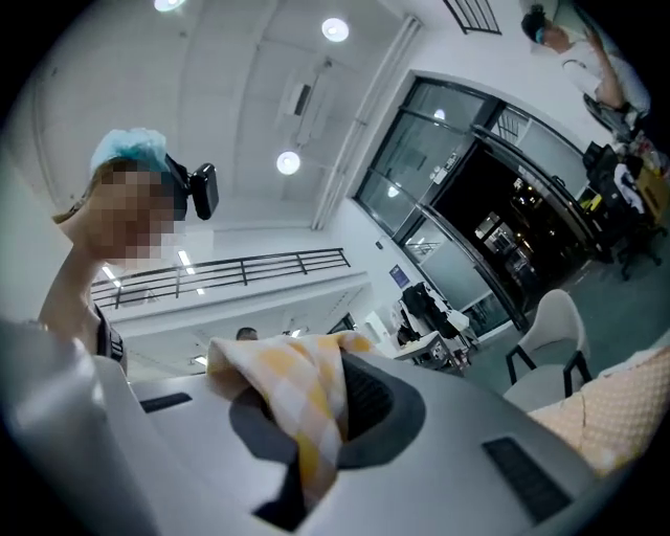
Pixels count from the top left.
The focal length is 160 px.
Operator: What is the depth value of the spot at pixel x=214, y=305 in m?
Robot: Approximately 2.2 m
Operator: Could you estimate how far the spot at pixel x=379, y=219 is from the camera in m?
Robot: Approximately 3.6 m
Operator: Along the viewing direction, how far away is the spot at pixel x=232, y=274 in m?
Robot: Approximately 2.7 m
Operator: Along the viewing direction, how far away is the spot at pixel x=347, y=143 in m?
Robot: Approximately 3.0 m
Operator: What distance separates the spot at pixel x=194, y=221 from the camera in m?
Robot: Approximately 3.0 m
